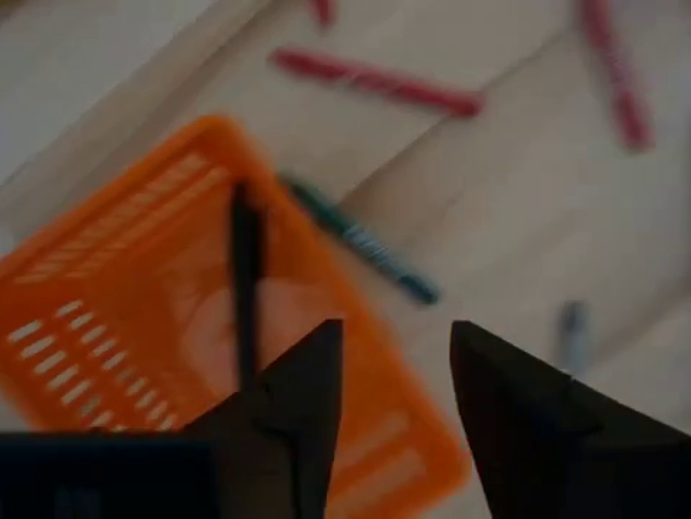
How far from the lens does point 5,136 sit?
195 mm

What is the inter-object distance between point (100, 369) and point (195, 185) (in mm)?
84

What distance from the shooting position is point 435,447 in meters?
0.171

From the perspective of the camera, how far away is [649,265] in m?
0.215

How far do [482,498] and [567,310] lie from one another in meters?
0.105

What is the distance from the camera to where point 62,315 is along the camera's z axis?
186mm

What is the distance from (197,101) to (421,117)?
0.307 feet

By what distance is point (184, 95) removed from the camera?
0.639 ft

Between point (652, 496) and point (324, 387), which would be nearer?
point (652, 496)

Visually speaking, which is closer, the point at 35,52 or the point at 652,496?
the point at 652,496

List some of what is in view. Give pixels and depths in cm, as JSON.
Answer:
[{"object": "green pen", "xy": [360, 241], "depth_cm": 20.3}, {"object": "orange bin", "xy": [98, 312], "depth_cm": 20.2}, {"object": "black pen", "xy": [244, 274], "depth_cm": 19.9}]

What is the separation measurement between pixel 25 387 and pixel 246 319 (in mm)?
81

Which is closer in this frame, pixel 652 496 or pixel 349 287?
pixel 652 496

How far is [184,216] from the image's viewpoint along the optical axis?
0.654ft

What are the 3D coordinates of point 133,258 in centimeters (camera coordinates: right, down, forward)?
(-9.0, 0.0, 20.1)

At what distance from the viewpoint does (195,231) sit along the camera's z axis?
0.660 feet

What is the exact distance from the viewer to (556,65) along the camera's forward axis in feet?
0.648

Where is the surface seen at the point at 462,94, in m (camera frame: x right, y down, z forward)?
(0.050, -0.071, 0.198)
